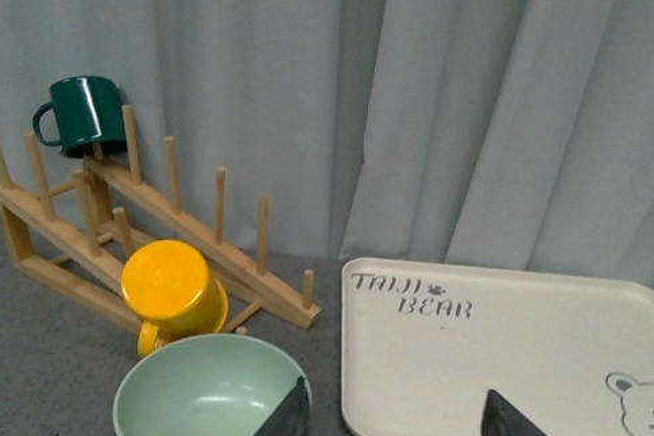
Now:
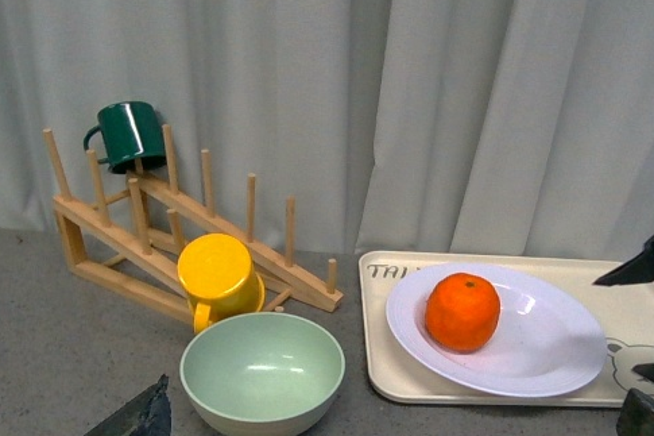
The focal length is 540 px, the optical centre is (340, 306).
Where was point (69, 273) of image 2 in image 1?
[13, 269]
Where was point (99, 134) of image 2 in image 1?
[51, 112]
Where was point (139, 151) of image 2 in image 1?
[97, 134]
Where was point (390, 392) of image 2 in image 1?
[364, 433]
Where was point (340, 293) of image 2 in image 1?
[317, 307]
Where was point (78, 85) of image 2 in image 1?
[29, 54]
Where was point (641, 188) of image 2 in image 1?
out of view
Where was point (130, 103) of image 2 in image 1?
[87, 78]
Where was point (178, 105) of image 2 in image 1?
[143, 83]
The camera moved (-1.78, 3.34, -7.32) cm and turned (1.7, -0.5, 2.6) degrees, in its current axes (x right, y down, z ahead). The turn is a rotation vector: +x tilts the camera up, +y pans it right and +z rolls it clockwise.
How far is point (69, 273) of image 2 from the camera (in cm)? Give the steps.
Same point in image 1: (13, 269)
Lens distortion: small
Without the rotation = (13, 269) rotated by (-1.7, 0.5, -2.6) degrees = (19, 300)
Parallax in x = 19 - 69 = -50 px
Pixels from centre = 19 - 340 = -321 px
Depth = (focal length * move right - pixels from centre * move ahead) / parallax = (540 * (-1.78) - (-321) * (-7.32)) / (-50) = (-961.2 - 2349.72) / (-50) = -3310.92 / (-50) = 66.2 cm
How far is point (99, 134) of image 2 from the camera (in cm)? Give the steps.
Same point in image 1: (51, 112)
Lens distortion: small
Without the rotation = (51, 112) rotated by (-1.7, 0.5, -2.6) degrees = (52, 144)
Parallax in x = 52 - 99 = -47 px
Pixels from centre = 52 - 340 = -288 px
Depth = (focal length * move right - pixels from centre * move ahead) / parallax = (540 * (-1.78) - (-288) * (-7.32)) / (-47) = (-961.2 - 2108.16) / (-47) = -3069.36 / (-47) = 65.3 cm
